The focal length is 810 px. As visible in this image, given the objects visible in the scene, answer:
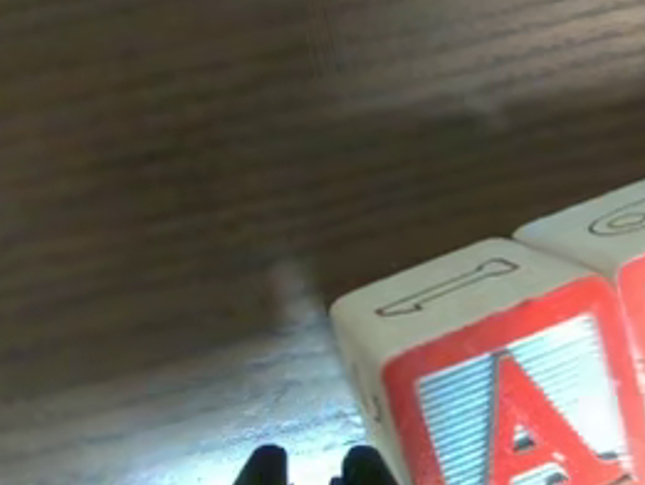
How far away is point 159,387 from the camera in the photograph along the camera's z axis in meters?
0.12

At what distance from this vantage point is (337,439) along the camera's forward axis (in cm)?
12.4

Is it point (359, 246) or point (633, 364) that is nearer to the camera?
point (633, 364)

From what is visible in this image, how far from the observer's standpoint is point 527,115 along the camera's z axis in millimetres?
122

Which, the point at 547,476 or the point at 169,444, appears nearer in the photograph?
the point at 547,476

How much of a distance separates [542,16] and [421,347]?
59 mm

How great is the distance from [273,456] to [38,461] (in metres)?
0.04

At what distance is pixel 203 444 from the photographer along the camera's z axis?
0.12 metres

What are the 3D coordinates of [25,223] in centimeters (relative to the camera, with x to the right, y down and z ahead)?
(-4.1, -0.3, 11.0)

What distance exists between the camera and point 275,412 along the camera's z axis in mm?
121

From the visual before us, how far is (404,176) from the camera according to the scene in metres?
0.12

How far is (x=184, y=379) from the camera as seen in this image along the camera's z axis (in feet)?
0.39

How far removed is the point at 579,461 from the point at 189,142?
0.214 ft

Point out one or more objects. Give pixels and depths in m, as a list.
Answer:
- block (512,436): 0.093 m

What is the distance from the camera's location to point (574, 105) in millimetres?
123

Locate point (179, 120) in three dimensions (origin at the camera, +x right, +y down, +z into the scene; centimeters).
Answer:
(-2.0, -1.7, 11.2)

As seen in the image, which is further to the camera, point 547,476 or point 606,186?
point 606,186
